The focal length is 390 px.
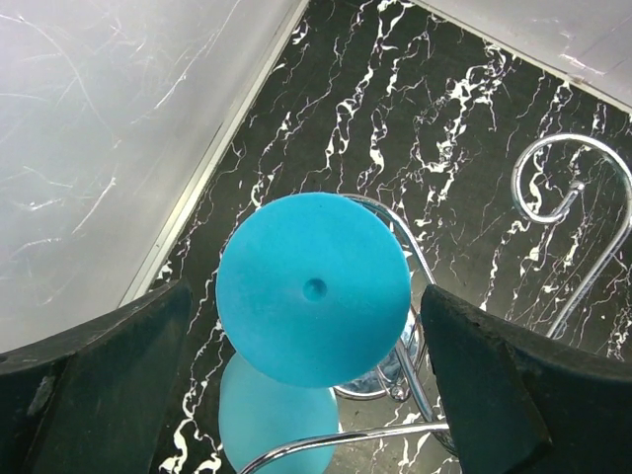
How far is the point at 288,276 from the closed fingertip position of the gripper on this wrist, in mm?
8

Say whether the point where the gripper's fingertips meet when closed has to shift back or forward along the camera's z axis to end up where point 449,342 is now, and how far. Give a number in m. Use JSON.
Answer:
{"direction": "back", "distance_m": 0.033}

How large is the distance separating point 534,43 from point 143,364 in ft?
2.112

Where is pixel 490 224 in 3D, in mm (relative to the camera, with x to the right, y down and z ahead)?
(239, -20, 507)

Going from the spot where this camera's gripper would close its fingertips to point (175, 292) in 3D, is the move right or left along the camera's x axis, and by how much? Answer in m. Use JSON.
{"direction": "left", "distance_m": 0.044}

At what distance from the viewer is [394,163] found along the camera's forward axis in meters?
0.507

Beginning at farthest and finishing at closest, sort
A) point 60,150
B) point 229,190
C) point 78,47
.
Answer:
point 229,190 > point 60,150 > point 78,47

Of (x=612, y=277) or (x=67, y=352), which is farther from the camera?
(x=612, y=277)

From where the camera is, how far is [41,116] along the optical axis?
230 mm

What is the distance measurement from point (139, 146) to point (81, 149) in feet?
0.256

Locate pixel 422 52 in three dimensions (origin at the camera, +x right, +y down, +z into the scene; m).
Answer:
(0.157, -0.258, 0.531)

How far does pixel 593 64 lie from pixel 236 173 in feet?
1.697

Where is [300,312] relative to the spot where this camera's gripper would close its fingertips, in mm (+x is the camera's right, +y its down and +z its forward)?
(-1, 9, 1)

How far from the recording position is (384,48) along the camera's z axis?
0.528 metres

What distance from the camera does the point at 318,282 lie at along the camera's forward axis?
0.500ft

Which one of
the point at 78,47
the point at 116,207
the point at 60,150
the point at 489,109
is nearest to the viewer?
the point at 78,47

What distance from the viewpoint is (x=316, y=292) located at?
0.153 meters

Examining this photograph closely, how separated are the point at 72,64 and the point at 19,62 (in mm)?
37

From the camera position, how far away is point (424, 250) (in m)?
0.495

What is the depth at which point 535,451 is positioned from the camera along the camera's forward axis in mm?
73

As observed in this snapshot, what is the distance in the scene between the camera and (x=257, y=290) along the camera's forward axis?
149mm

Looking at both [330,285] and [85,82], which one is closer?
[330,285]

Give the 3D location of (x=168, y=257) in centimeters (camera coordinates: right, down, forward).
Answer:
(-17.1, 2.1, 47.1)

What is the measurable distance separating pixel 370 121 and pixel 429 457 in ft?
1.399

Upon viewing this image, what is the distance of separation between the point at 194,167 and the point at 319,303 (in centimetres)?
38.5

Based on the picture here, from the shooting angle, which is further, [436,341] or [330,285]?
[330,285]

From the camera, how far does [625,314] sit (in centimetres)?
50.4
